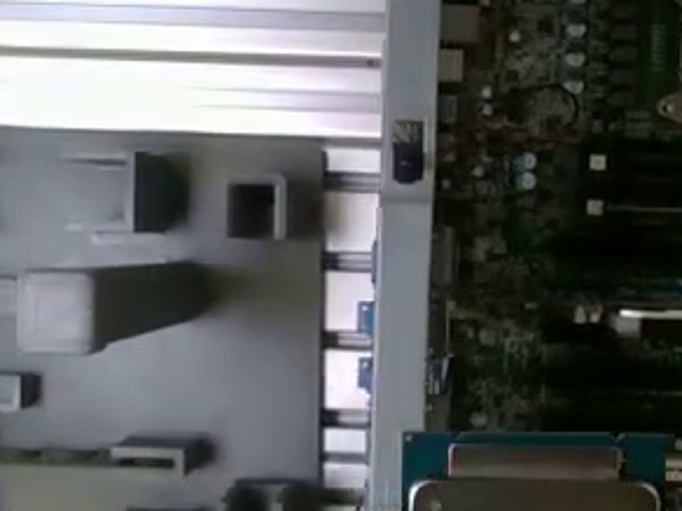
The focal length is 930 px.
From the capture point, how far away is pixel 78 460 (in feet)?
1.553

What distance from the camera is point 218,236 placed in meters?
0.467

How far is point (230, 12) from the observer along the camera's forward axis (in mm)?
470

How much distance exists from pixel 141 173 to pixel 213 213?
44 millimetres

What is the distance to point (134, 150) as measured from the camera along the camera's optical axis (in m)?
0.476

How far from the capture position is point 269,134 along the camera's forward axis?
0.468 m

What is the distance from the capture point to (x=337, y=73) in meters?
0.463

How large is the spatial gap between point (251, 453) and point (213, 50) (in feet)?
0.661

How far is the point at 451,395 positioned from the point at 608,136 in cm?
14.4

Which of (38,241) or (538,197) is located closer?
(538,197)

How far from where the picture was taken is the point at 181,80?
0.474 metres

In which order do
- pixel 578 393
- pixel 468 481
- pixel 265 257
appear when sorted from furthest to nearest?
pixel 265 257 → pixel 578 393 → pixel 468 481

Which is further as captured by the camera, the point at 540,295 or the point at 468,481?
the point at 540,295

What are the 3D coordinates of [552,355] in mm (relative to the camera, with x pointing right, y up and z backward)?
(101, -48, -431)

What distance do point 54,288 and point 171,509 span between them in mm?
179

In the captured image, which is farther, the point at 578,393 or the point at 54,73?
the point at 54,73

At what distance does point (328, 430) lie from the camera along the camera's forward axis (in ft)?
1.531

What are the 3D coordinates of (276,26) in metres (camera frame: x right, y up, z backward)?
(-0.031, 0.113, -0.467)

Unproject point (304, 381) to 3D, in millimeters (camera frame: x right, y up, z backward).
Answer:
(-17, -63, -462)

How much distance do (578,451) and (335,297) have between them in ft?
1.021

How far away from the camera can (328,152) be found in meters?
0.464

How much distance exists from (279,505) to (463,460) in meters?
0.292

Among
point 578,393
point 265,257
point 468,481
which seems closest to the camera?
point 468,481
